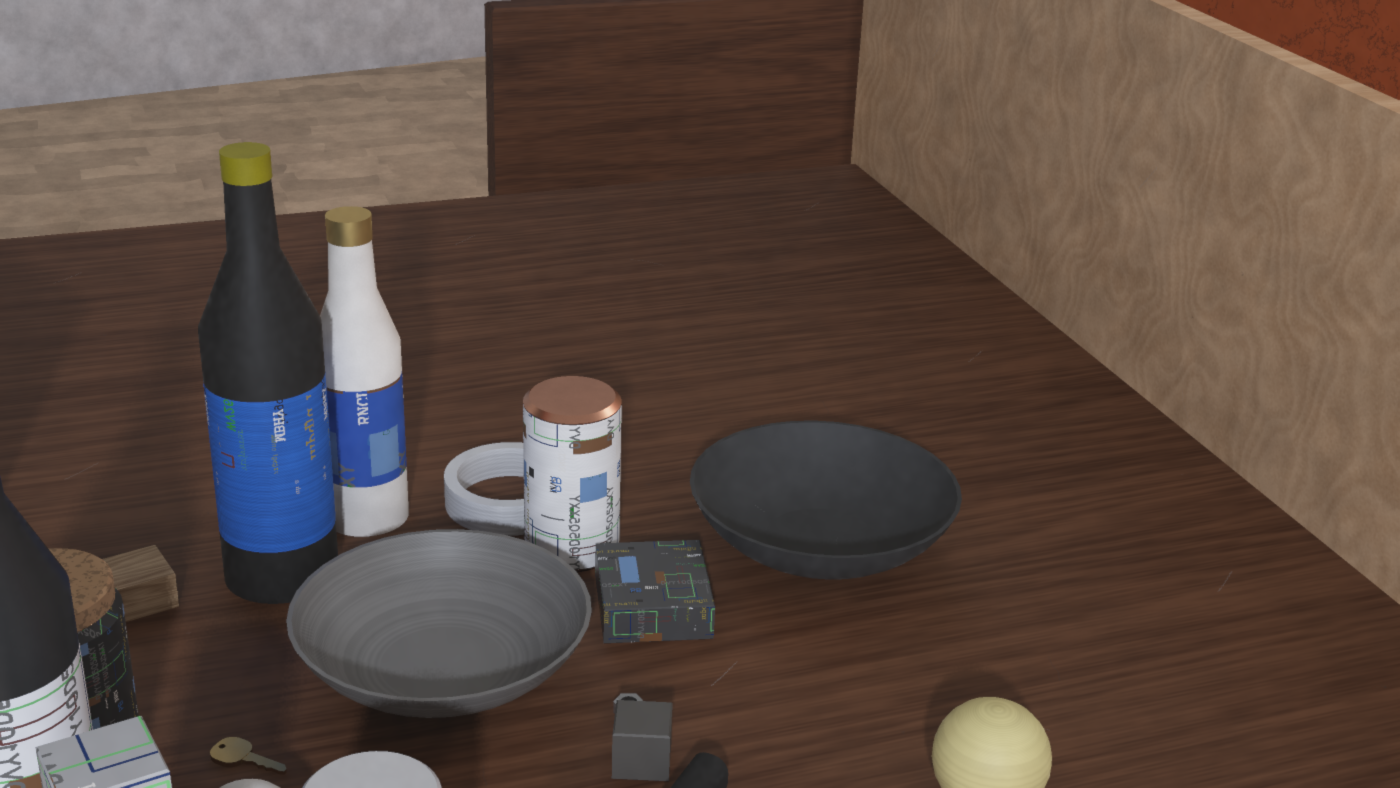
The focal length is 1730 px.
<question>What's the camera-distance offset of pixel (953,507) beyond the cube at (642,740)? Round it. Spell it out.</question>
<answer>Eight inches.</answer>
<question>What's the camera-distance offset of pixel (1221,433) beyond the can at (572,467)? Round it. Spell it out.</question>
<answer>Eight inches.</answer>
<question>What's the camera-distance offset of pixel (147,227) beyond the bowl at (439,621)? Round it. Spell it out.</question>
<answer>Twenty-three inches.</answer>
